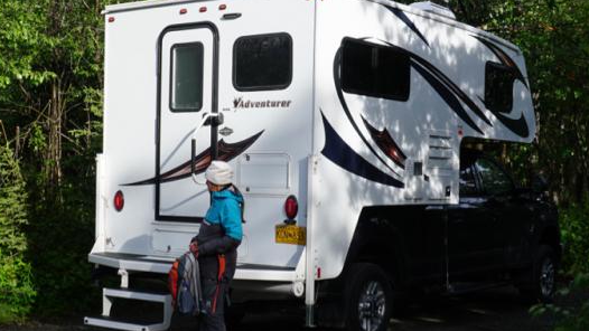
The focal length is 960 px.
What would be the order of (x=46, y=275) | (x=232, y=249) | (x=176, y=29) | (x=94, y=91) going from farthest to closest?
(x=94, y=91), (x=46, y=275), (x=176, y=29), (x=232, y=249)

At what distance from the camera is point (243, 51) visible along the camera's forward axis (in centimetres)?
856

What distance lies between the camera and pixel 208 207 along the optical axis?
8455 millimetres

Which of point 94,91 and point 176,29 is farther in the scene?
point 94,91

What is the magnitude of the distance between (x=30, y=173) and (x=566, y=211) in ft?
28.6

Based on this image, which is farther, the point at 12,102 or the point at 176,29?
the point at 12,102

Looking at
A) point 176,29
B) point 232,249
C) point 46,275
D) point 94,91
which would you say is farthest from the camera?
point 94,91

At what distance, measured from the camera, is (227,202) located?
7436 mm

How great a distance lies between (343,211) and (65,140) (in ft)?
31.6

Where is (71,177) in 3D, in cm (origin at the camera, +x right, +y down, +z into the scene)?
(-361, 19, 1539)

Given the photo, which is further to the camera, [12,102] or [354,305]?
[12,102]

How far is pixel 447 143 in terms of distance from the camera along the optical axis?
1008 centimetres

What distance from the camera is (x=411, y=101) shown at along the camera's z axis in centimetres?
946

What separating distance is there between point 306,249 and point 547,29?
828 centimetres

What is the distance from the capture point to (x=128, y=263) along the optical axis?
27.8 feet

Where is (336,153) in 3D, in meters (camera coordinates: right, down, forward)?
(0.36, -0.10, 8.32)

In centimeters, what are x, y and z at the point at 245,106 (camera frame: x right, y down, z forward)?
(-43, -52, 850)

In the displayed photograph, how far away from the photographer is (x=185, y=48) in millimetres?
8855

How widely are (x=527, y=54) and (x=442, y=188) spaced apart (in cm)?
539

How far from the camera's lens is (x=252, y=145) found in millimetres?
8423

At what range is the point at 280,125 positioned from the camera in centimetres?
834

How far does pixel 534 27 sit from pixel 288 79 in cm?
784

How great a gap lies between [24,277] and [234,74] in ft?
11.7
